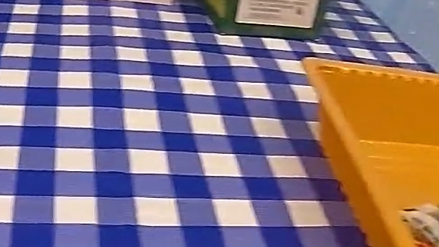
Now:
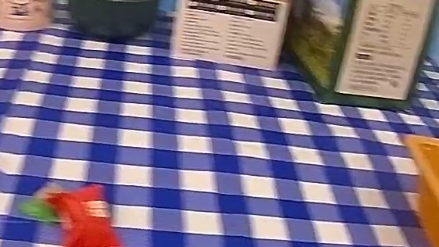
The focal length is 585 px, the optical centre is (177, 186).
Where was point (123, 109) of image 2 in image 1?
[5, 49]
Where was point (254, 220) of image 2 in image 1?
[133, 155]
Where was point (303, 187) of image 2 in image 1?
[192, 118]
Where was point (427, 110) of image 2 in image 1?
[339, 39]
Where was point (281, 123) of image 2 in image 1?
[173, 55]
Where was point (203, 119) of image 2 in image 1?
[88, 54]
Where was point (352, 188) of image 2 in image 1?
[248, 118]
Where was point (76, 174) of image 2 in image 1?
out of view
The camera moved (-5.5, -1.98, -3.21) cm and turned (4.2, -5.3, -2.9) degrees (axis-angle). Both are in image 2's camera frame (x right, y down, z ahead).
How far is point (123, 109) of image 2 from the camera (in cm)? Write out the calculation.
Match in image 1: (5, 49)
Lens distortion: too large to triangulate
Depth by eye ≈ 58.4 cm
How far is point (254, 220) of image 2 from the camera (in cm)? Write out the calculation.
Match in image 1: (133, 155)
Lens distortion: small
Without the rotation = (133, 155) rotated by (-4.2, 5.3, 2.9) degrees = (188, 197)
Parallax in x = 188 - 254 = -66 px
Pixels from centre = 188 - 177 = 11 px
Depth = (focal length · move right - pixels from centre · move ahead) / parallax = (585 · (-5.5) - 11 · (-3.21)) / (-66) = (-3217.5 - (-35.31)) / (-66) = -3182.19 / (-66) = 48.2 cm
